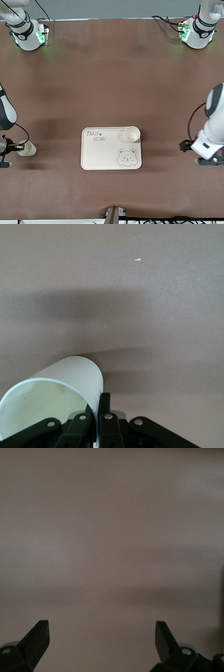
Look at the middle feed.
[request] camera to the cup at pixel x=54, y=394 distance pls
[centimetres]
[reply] It's roughly 19.1 centimetres from the lens.
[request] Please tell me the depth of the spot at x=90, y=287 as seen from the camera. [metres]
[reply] It's 0.182 metres away.
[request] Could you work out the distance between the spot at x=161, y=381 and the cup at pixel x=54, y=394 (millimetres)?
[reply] Close to 115 millimetres.
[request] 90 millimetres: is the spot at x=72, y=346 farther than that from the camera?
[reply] Yes
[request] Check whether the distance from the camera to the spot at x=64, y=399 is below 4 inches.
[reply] No
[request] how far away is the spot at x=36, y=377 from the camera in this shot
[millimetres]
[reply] Looks like 117 millimetres.
